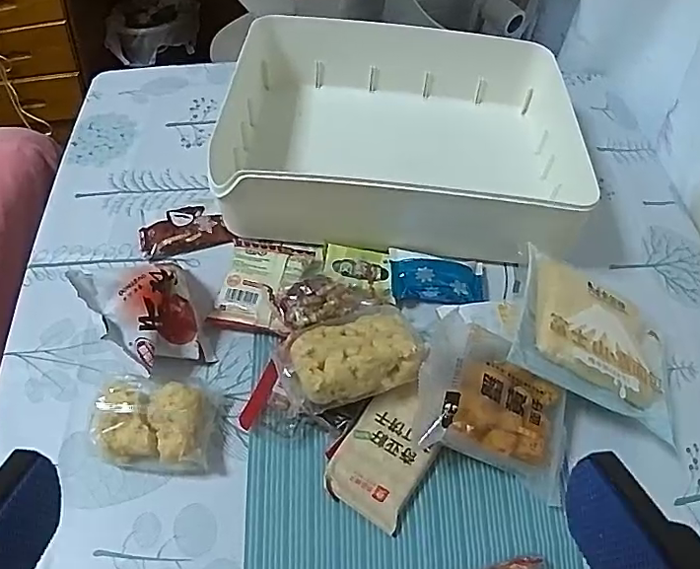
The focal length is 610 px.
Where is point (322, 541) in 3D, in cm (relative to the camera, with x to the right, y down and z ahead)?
(-1.6, 16.8, 37.2)

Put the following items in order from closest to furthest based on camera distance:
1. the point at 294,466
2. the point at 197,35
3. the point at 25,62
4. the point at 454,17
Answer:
the point at 294,466 < the point at 454,17 < the point at 25,62 < the point at 197,35

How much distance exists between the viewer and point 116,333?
39.9 cm

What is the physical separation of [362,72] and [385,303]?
289 mm

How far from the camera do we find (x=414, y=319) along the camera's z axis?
481 millimetres

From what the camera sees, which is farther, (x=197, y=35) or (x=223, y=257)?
(x=197, y=35)

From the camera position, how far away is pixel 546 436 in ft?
1.29

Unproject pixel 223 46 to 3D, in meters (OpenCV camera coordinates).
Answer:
(-0.231, -0.443, 1.054)

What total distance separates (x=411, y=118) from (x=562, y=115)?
0.16 meters

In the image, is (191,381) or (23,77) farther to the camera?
(23,77)

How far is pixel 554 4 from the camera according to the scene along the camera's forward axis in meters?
0.89

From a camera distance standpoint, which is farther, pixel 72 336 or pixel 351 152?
pixel 351 152

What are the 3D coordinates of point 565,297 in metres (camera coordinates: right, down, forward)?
(0.162, 0.009, 0.436)

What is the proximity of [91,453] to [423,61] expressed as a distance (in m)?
0.50

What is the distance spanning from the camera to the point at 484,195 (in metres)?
0.45

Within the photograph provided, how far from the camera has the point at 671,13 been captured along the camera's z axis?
23.21 inches

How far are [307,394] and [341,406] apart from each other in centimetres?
3.1

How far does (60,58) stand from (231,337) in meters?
1.22

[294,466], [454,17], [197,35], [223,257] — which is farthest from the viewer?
[197,35]

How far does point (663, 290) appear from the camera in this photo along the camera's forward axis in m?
0.52

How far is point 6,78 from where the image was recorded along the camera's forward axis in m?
1.33

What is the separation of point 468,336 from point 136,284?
0.762 ft

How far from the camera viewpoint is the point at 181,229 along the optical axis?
503 mm
